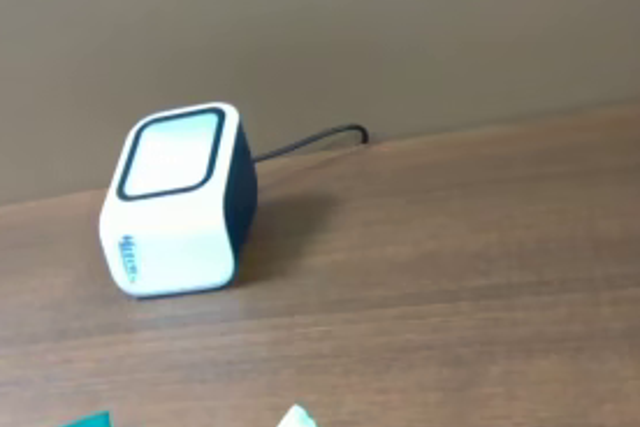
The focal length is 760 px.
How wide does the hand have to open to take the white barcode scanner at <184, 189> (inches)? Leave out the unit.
4.2
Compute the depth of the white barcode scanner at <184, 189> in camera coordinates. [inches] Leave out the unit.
19.4
